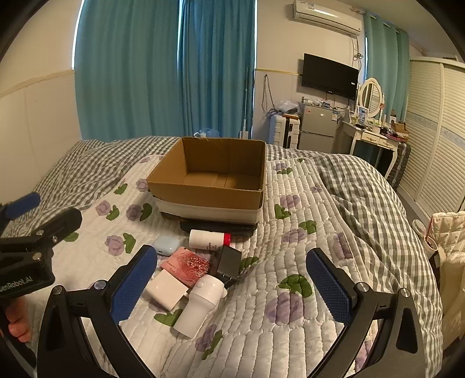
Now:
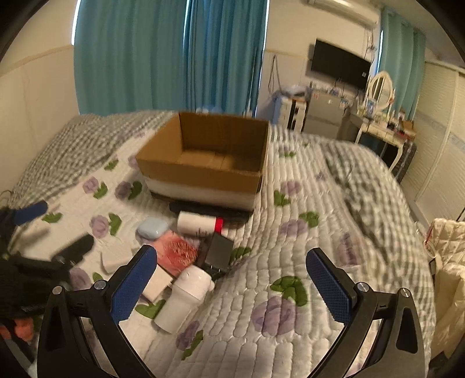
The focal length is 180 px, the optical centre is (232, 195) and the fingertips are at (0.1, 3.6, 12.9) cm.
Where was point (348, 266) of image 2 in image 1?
[343, 260]
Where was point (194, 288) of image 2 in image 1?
[209, 294]
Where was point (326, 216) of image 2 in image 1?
[323, 223]
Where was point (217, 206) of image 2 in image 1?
[224, 222]
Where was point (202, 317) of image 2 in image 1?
[218, 320]
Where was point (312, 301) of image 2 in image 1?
[316, 292]
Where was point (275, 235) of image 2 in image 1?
[278, 244]
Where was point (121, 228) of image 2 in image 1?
[135, 246]
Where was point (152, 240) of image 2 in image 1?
[166, 256]
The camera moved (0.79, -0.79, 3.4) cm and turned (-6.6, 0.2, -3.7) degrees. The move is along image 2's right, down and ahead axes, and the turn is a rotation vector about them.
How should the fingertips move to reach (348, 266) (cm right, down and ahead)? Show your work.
In image 1: (343, 260)
Lens distortion: large, but it mostly cancels out here
With the camera's turn undone = (343, 260) rotated by (6.6, -0.2, 3.7) degrees = (335, 244)
Disparity in y = 244 - 266 = -22 px
Pixels from centre = 244 - 195 = 49 px
Depth = (focal length × move down - pixels from centre × move ahead) / disparity = (180 × (-0.79) - 49 × 3.4) / (-22) = (-142.2 - 166.6) / (-22) = -308.8 / (-22) = 14.0 cm
Right of the camera ≈ 11.4 cm
Down from the camera ≈ 7.0 cm
Offset = (right, down, depth) - fingertips = (11.4, 7.0, 14.0) - (0.1, 3.6, 12.9) = (11.3, 3.4, 1.1) cm
Would the fingertips close on that exact spot? no
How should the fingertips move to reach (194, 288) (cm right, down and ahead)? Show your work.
In image 1: (209, 294)
Lens distortion: too large to triangulate
Depth by eye ≈ 20.4 cm
Right of the camera ≈ -4.8 cm
Down from the camera ≈ 11.8 cm
Offset = (right, down, depth) - fingertips = (-4.8, 11.8, 20.4) - (0.1, 3.6, 12.9) = (-4.9, 8.2, 7.5) cm
Would the fingertips close on that exact spot? no
